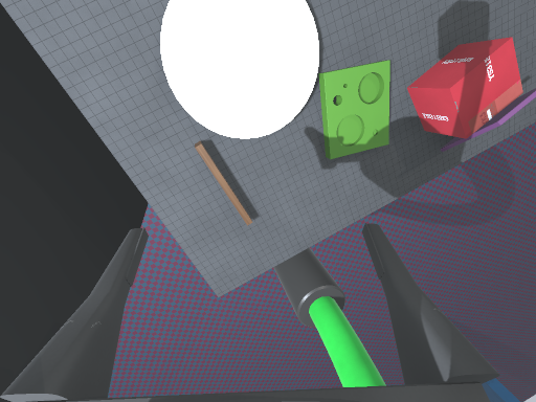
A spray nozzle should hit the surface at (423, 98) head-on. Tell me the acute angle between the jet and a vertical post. 90 deg
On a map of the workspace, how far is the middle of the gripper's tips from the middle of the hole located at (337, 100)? 16.3 cm
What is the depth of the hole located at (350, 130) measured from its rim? 0.6 cm
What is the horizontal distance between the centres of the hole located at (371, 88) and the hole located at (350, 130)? 5.7 cm
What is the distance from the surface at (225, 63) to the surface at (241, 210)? 17.6 cm
